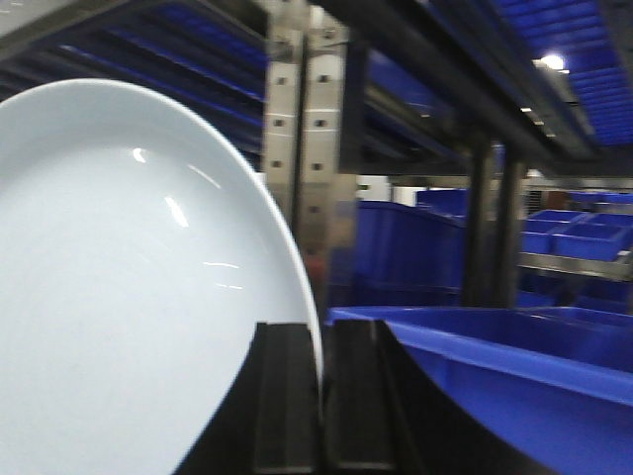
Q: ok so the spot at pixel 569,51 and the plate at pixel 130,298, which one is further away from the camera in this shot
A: the spot at pixel 569,51
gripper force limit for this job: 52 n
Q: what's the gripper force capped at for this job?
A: it's capped at 52 n.
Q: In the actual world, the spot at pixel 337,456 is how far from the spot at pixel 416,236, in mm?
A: approximately 959 mm
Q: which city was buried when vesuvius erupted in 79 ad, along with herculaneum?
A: pompeii was buried in that eruption.
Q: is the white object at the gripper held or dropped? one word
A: held
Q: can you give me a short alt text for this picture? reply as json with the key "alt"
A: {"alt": "a glossy white rounded object up close on the left, with blue bins and metal shelving behind it"}
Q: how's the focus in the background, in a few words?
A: soft and a bit blurry
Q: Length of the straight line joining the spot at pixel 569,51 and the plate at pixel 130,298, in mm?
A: approximately 663 mm
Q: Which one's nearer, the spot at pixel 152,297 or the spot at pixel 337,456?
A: the spot at pixel 337,456
